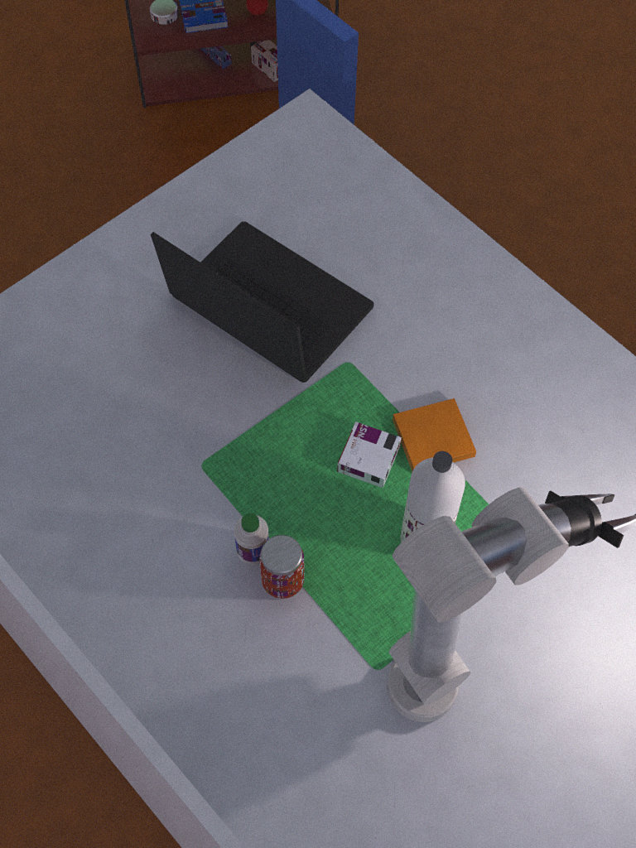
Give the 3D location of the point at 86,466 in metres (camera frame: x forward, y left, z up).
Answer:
(2.134, 0.427, -0.079)

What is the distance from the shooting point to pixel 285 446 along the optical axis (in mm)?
2155

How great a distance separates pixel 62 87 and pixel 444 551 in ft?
9.282

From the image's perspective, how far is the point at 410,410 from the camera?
7.112 ft

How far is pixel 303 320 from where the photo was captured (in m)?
2.278

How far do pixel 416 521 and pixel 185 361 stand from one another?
0.601 meters

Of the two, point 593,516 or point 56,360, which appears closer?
point 593,516

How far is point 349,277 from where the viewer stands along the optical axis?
2344 mm

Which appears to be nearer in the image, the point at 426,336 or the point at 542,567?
the point at 542,567

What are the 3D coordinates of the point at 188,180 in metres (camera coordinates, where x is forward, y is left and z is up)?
(2.462, 0.275, 0.517)

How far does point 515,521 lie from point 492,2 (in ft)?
9.557

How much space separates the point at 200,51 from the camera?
380.2cm

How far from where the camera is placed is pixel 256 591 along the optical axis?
2.020 meters

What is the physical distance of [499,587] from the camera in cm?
202.7

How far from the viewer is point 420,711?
6.187 ft

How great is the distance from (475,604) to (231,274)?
32.47 inches

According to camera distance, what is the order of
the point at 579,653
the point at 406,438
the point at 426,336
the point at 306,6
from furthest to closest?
the point at 306,6 > the point at 426,336 > the point at 406,438 > the point at 579,653
